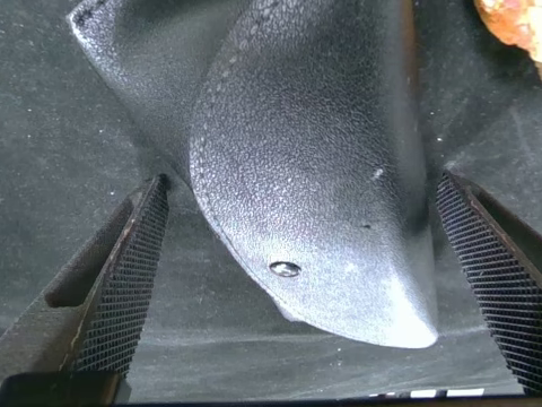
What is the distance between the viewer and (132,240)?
92 millimetres

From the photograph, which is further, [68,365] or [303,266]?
[303,266]

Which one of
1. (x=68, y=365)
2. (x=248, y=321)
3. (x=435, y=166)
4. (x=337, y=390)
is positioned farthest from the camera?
(x=337, y=390)

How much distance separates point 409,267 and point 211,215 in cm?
6.0

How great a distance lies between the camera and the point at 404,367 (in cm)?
28.1

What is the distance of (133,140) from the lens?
108mm

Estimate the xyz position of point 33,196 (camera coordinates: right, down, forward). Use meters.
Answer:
(-0.075, -0.002, 0.115)

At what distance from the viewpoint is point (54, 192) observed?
0.12 metres

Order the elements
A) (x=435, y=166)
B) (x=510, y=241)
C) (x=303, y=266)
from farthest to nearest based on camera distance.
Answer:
(x=435, y=166), (x=303, y=266), (x=510, y=241)

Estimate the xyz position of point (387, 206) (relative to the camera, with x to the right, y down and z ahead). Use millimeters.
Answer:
(28, 1, 87)

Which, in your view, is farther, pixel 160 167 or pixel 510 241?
pixel 160 167

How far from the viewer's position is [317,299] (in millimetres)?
121

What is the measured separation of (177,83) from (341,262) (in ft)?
0.21

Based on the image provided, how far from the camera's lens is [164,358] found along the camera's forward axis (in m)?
0.21

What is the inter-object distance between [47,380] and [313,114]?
6.6 centimetres

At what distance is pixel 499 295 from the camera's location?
86mm

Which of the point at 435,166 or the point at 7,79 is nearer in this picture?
the point at 7,79

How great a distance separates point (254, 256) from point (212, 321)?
0.09 metres

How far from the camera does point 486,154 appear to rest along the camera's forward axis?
132 mm

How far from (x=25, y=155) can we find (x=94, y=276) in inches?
1.94

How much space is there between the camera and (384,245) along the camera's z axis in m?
0.10

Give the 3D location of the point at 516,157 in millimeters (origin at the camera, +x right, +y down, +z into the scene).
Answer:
(93, -17, 136)

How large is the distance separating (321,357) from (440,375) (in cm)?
13.8
